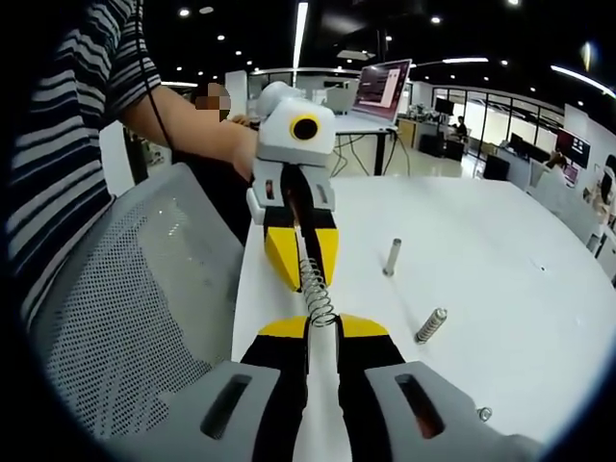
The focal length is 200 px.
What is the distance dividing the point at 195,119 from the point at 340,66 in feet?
19.635

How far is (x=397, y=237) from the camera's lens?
346 mm

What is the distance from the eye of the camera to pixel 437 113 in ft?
12.266

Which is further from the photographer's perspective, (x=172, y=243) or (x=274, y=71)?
(x=274, y=71)

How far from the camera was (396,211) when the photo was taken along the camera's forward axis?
42.5 cm

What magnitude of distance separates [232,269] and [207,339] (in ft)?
0.392

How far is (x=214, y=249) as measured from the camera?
0.262 metres

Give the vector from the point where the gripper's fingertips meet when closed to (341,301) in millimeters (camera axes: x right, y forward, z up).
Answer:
(26, 113, -29)

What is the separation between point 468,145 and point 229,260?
6.022 metres

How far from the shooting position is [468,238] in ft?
1.105

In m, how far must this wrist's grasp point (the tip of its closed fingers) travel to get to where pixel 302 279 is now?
0.032

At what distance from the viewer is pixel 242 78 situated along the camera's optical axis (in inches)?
162.99

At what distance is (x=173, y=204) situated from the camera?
0.688 ft

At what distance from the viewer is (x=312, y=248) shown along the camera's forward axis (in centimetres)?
16.2

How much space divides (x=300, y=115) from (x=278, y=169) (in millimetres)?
58

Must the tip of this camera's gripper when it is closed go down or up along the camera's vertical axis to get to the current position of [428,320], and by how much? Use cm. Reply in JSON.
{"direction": "down", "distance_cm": 3.1}

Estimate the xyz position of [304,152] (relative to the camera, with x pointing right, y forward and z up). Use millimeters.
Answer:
(-12, 193, 75)

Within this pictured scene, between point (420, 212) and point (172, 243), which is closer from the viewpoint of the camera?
point (172, 243)

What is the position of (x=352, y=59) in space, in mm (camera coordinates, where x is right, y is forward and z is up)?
(980, 4092, 4616)

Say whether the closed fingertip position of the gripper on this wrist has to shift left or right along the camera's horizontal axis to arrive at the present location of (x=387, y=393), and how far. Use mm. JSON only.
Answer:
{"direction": "right", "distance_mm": 16}

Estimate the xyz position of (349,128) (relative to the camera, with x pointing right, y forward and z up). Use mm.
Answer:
(97, 543, 292)

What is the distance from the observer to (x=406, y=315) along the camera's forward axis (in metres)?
0.215

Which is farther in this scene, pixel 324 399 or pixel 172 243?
pixel 172 243

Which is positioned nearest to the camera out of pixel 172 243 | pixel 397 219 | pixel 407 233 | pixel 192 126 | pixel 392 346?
pixel 392 346

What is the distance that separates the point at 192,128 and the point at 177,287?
227 millimetres

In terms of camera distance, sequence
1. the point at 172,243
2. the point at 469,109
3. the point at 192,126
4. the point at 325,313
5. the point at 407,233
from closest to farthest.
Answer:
the point at 325,313 < the point at 172,243 < the point at 192,126 < the point at 407,233 < the point at 469,109

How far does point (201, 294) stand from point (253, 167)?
6.27 inches
